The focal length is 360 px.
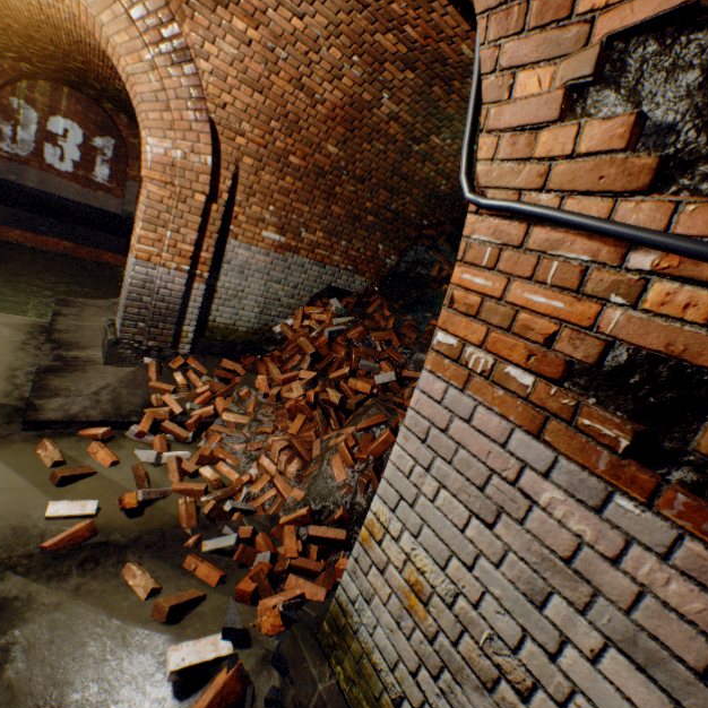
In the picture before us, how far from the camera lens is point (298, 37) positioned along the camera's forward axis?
12.5ft

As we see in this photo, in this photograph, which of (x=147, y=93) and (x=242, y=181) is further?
(x=242, y=181)

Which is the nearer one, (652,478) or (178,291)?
(652,478)

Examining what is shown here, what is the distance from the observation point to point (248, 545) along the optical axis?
282cm

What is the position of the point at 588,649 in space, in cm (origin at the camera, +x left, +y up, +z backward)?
(-65, -82, -101)

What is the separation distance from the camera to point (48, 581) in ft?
7.41

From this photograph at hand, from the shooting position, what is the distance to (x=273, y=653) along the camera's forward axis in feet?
6.58

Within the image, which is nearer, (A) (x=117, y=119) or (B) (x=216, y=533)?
(B) (x=216, y=533)

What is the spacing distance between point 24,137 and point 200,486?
59.1ft

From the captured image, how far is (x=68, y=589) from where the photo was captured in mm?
2251

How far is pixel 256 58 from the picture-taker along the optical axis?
13.0 ft

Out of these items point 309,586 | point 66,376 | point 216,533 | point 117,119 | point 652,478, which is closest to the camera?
point 652,478

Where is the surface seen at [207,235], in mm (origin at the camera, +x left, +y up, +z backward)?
(1995, 1608, -4904)

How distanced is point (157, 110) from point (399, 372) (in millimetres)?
4299

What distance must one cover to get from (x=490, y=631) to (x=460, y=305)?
3.76ft

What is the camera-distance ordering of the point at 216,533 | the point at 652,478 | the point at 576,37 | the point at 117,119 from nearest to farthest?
1. the point at 652,478
2. the point at 576,37
3. the point at 216,533
4. the point at 117,119

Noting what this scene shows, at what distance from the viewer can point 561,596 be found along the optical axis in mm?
1072

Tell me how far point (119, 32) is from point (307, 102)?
6.58ft

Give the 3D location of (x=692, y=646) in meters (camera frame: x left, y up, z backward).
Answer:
(-0.79, -0.68, -0.85)

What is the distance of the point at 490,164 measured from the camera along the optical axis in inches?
52.6

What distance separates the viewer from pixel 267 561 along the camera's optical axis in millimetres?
2766

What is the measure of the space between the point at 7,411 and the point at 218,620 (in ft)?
10.7

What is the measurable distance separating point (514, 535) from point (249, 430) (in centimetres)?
352
